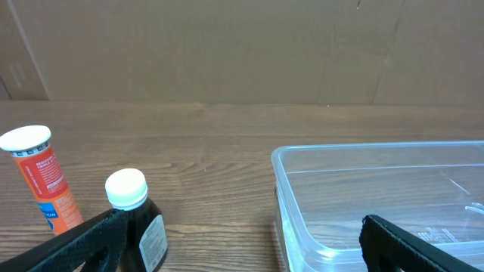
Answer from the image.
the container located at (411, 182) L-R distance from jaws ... 21 centimetres right.
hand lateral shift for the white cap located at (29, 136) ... 18 centimetres left.
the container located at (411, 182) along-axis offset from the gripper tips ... 18 centimetres.
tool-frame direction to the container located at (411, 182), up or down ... Down.
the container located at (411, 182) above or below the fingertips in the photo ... Above.
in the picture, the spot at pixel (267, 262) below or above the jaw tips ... Below.
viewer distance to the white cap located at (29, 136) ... 20 centimetres.
